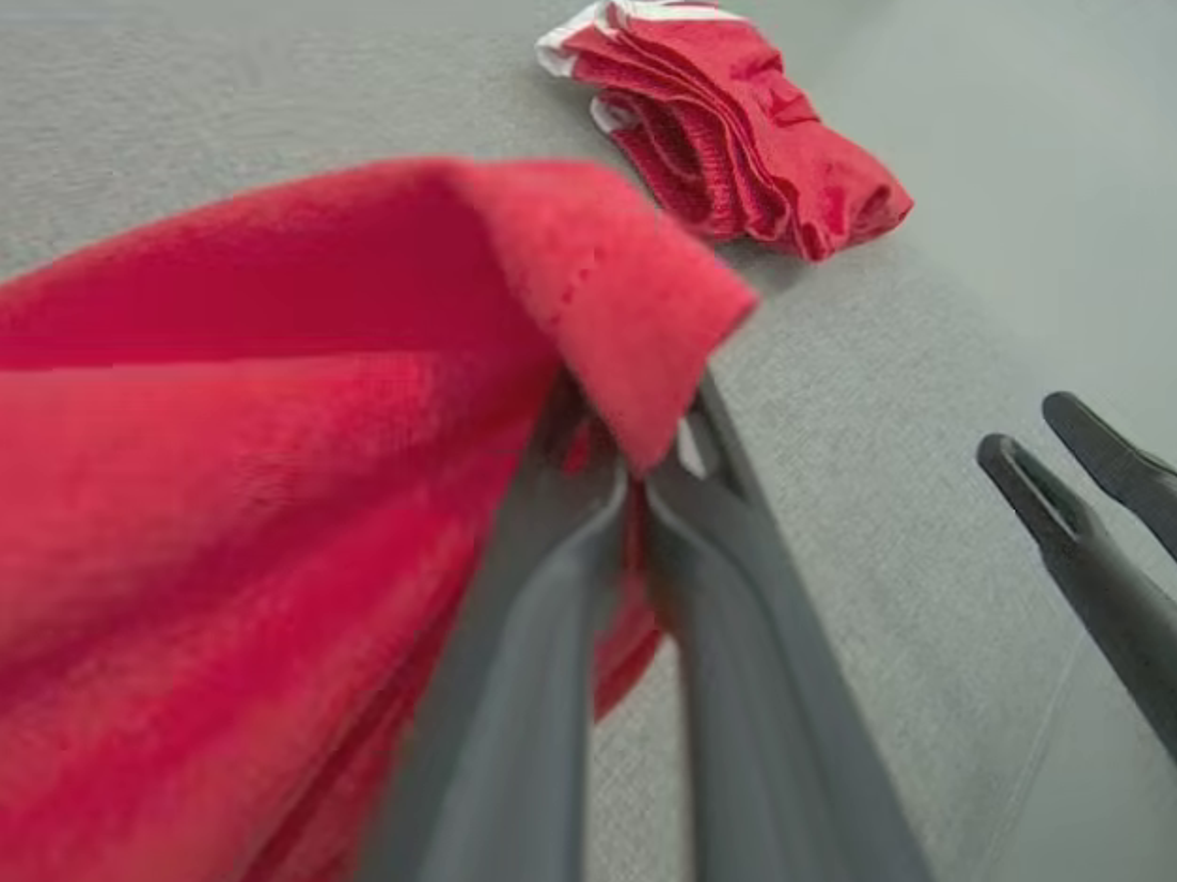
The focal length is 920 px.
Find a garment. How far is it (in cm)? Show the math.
Position in the image: (756, 172)
Endpoints: (600, 0), (834, 250)
Span in the image = √((834 − 600)² + (250 − 0)²) = 342 px
Real span ≈ 15.2 cm
Depth = focal length × real span / span in the image = 920 × 15.2 / 342 = 40.9 cm
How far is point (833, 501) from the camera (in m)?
0.342
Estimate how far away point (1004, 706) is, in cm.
32.7
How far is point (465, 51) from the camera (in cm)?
43.5
